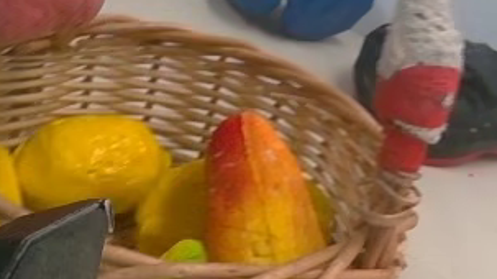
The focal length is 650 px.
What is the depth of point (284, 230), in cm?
23.5
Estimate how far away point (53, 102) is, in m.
0.31
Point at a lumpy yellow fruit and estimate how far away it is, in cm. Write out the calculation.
Location: (86, 158)
Edges: (15, 164), (171, 164)
Size in the image = 171 - 15 = 156 px
Physical size ≈ 7.2 cm
Distance = focal length * physical size / size in the image = 650 * 7.2 / 156 = 30.0 cm
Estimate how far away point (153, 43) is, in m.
0.33
